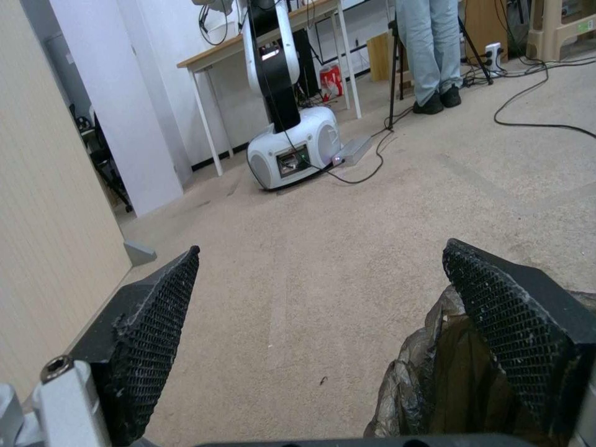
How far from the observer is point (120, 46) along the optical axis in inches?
82.60

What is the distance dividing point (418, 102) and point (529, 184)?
3.473ft

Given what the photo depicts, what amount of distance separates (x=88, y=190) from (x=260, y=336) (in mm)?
1042

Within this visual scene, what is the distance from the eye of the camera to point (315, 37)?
4.03 m

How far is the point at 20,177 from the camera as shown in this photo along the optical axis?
3.418 feet

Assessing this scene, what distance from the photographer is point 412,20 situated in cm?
172.3

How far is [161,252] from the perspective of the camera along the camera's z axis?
1572mm

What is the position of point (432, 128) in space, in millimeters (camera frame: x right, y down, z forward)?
(741, -393, 1625)

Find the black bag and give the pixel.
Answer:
[434, 365]

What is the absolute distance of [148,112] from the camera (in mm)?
2240

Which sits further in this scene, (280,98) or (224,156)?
(224,156)

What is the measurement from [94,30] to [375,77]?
2705 millimetres

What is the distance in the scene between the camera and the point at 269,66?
5.039ft

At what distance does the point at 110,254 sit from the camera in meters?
1.37

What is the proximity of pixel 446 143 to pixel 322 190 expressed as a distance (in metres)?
0.61

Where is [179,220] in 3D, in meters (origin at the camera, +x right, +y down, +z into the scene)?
(-0.731, -0.021, 1.917)

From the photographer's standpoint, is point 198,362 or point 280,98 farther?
point 280,98

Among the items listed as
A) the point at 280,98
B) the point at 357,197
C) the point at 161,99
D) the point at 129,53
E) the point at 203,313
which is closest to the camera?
the point at 203,313
